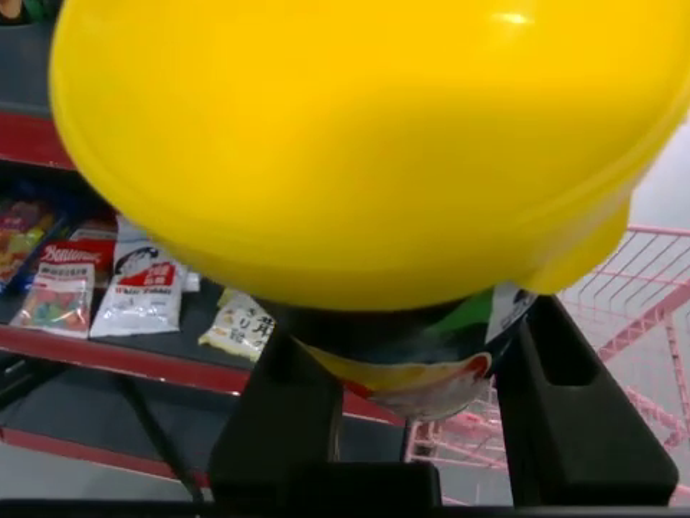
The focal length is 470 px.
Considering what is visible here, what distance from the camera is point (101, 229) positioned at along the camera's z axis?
874 mm

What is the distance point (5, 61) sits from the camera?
483 millimetres

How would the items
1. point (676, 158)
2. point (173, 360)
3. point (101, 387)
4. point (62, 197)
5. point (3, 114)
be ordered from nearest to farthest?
point (3, 114)
point (173, 360)
point (62, 197)
point (101, 387)
point (676, 158)

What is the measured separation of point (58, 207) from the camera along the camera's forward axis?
899mm

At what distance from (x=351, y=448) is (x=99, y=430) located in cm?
55.1

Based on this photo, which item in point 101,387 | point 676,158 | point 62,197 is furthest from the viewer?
point 676,158

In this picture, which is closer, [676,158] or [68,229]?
[68,229]

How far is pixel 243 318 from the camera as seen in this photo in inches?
29.15

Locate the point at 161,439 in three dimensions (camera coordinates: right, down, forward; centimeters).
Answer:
(-39.2, 38.8, 103.4)

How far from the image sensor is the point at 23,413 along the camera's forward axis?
109.5cm

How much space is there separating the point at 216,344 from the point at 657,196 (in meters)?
1.801

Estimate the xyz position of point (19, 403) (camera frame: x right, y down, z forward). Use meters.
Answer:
(-0.735, 0.327, 1.109)

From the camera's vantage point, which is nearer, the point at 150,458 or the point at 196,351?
the point at 196,351

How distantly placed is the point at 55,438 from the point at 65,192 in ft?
1.770

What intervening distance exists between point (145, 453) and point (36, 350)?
372 millimetres

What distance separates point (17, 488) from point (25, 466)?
4.3 cm

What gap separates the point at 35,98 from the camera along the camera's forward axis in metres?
0.430

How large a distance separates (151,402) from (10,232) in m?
0.461

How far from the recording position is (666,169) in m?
1.864

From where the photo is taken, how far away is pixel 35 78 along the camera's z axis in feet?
1.502

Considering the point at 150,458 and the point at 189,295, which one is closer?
the point at 189,295

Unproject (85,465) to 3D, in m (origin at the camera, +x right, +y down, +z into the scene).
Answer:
(-0.570, 0.455, 1.069)

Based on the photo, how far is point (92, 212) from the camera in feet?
3.021
